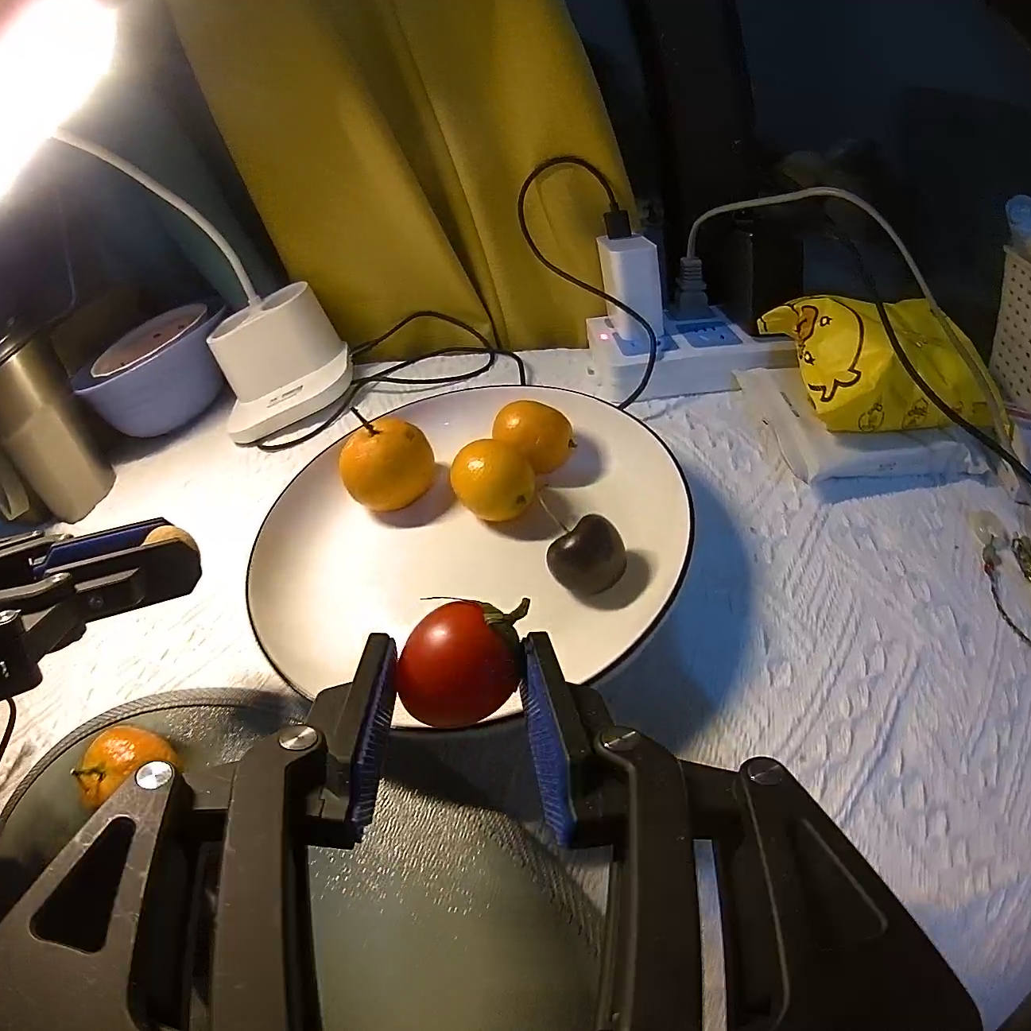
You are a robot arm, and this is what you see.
Looking at the picture, what's the actual width of the dark cherry at <587, 555>? No need to be exact. 27 millimeters
closer to camera: the red tomato at <459, 664> or the grey dish at <184, 706>? The red tomato
Can you see whether the dark cherry at <587, 555> or the power strip at <671, 348> is farther from the camera? The power strip
What's the camera depth reading for the plate at <343, 602>? No need to be exact. 197 millimeters
